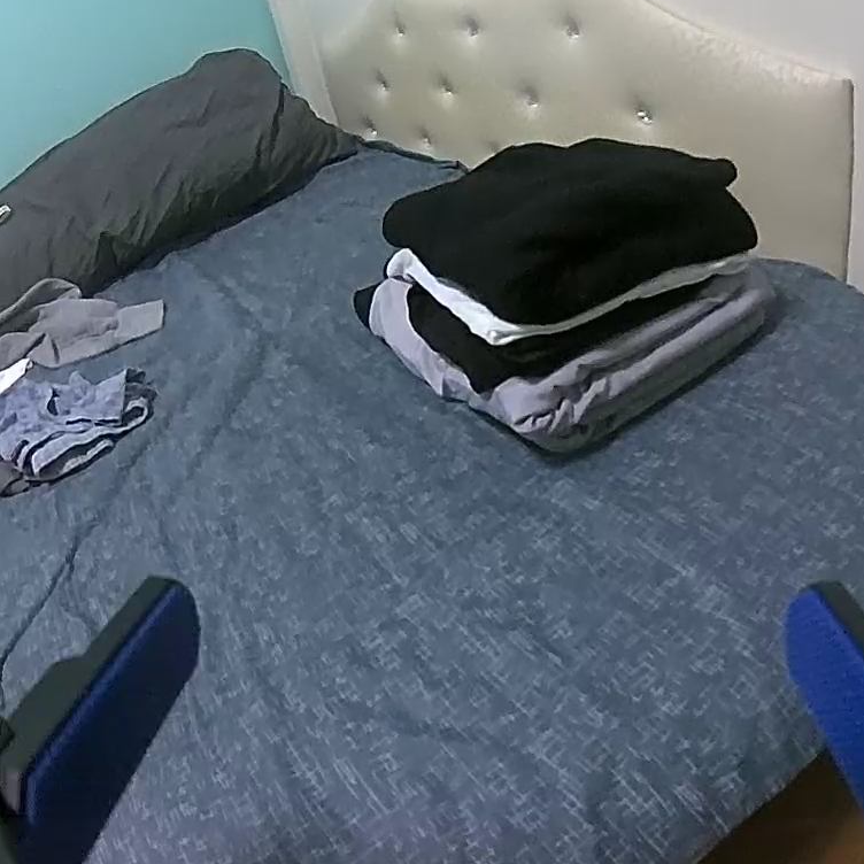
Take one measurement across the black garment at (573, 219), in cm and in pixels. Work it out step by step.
True size ≈ 24.6 cm
Endpoints: (432, 273), (729, 161)
Apparent size = sqrt((729 - 432)^2 + (273 - 161)^2) = 317 px
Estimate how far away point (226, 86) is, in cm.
114.0
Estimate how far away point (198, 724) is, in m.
0.418
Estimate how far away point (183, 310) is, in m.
0.973
